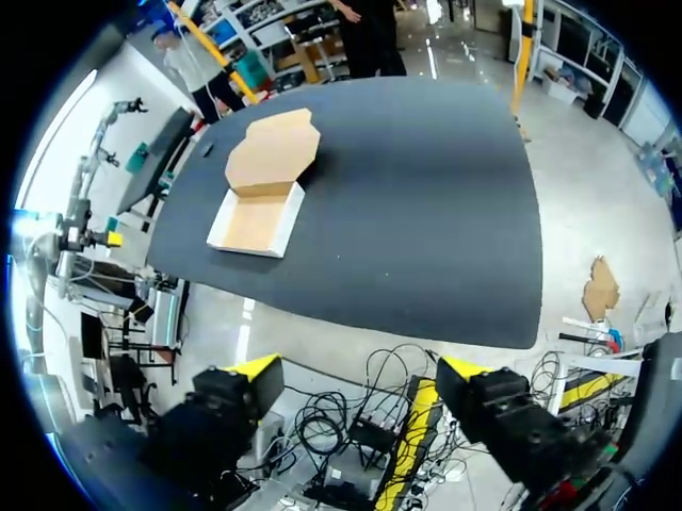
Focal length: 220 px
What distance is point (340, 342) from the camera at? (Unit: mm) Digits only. 1081
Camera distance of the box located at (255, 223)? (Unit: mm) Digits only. 435
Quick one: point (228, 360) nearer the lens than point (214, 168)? nope
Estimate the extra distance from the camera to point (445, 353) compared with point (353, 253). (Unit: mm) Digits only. 577
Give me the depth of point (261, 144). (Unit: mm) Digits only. 406
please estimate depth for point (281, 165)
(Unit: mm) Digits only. 388
